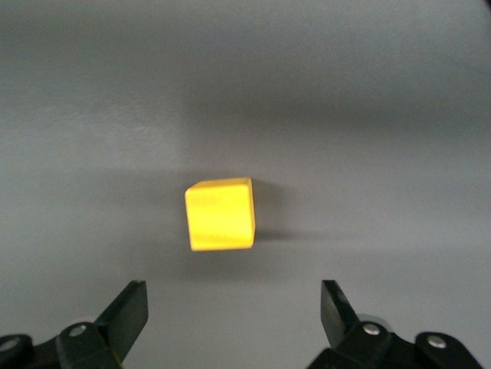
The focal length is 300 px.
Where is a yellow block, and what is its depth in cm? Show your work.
Pixel: (219, 205)
Opposite edges: (187, 217), (253, 212)
Size in pixels = √((253 − 187)² + (217 − 212)²) = 66 px
Physical size ≈ 5.2 cm
Depth = focal length × physical size ÷ size in pixels = 300 × 5.2 ÷ 66 = 23.6 cm
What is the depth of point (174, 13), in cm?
25.6
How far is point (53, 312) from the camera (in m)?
0.306
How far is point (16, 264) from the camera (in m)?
0.299
